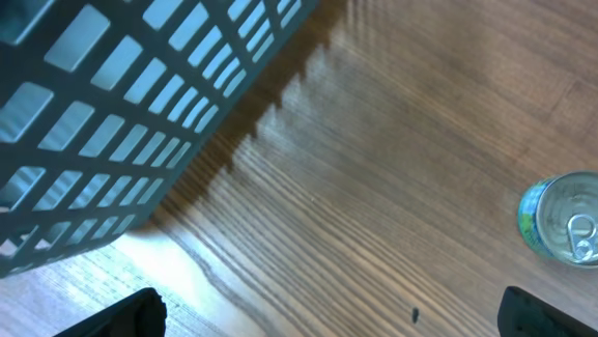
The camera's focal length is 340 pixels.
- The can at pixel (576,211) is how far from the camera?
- Maybe 26.2 cm.
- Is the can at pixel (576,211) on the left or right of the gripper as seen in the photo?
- Right.
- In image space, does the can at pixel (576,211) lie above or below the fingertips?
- The can at pixel (576,211) appears above the fingertips in the camera image.
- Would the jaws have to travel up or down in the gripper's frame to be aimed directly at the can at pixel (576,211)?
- Shift down.
